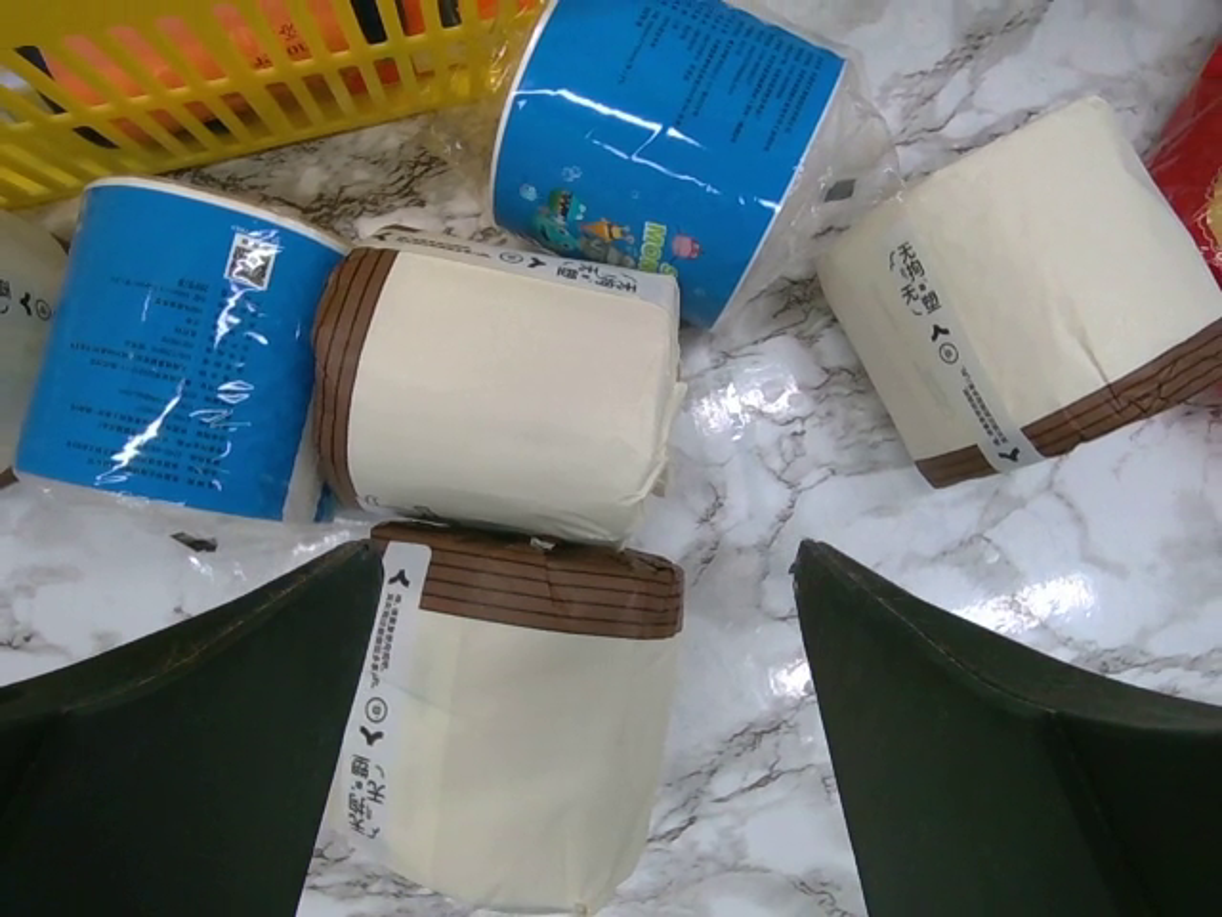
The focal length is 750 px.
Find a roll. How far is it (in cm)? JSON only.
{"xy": [1028, 304], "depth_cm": 25.4}
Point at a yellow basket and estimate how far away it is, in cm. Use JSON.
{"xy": [117, 86], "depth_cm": 26.9}
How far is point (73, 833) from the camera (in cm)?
6.8
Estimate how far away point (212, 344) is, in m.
0.239
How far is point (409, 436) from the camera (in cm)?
23.5
